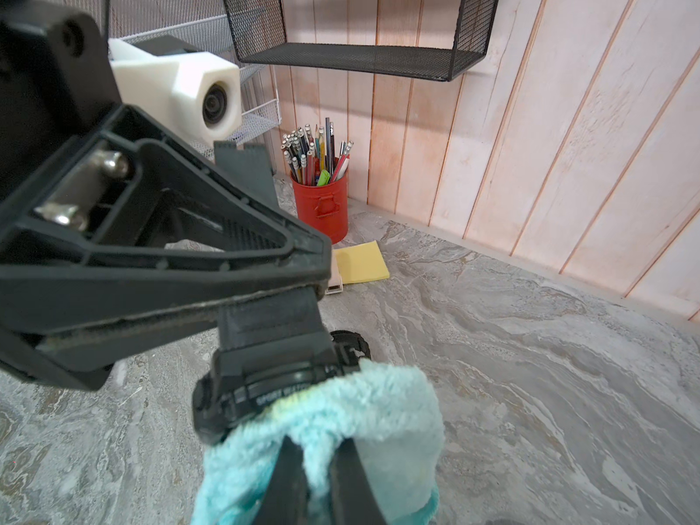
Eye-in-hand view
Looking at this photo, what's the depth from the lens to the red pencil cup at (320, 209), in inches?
18.9
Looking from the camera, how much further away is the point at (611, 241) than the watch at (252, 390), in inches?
14.1
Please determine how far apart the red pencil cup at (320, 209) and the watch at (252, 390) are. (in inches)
16.4
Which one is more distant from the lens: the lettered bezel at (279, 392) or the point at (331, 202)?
point at (331, 202)
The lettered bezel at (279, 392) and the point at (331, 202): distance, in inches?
16.4
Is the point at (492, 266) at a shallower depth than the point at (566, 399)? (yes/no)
no
